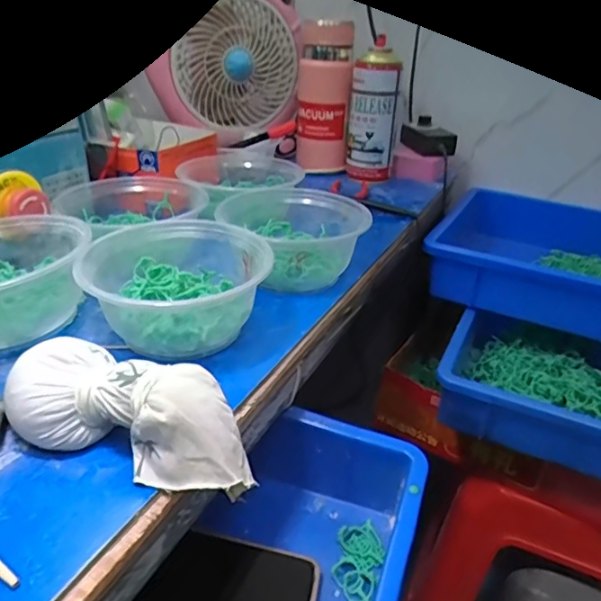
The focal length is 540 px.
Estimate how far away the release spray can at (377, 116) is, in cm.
73.2
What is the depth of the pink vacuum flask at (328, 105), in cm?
74.8
